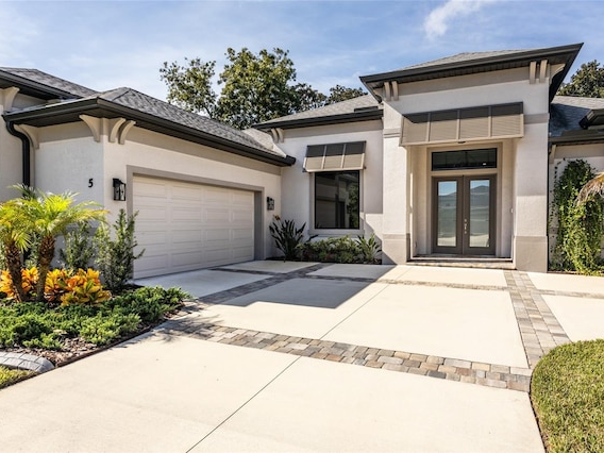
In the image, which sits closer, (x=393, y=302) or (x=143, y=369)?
(x=143, y=369)

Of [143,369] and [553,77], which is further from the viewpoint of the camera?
[553,77]

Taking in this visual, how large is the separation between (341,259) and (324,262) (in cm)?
58

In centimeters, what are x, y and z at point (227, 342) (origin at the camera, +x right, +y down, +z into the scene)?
(-91, 142, 447)

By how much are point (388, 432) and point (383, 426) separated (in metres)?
0.07

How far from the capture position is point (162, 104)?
35.8ft

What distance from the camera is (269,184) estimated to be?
43.4 ft

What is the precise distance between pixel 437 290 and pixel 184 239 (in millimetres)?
6570

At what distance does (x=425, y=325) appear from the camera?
507 cm

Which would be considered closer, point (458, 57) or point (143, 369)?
point (143, 369)

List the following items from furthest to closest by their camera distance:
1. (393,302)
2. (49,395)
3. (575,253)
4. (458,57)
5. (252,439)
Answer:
(458,57) → (575,253) → (393,302) → (49,395) → (252,439)

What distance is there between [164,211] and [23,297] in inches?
146

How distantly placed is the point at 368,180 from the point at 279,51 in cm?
1681

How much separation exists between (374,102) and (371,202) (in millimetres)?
4208

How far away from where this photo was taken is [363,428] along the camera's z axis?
2.67m

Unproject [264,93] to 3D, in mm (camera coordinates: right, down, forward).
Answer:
(-2562, -9111, 25012)

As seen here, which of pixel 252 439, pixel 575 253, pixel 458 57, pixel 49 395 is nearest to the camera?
pixel 252 439

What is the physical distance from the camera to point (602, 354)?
12.6 ft

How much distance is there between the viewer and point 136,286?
7577 millimetres

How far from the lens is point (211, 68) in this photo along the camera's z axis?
2656 cm

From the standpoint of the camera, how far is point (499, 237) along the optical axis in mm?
11828

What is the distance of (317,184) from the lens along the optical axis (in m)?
13.5

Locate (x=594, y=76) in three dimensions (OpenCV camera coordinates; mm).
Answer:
(19959, -10247, 24478)
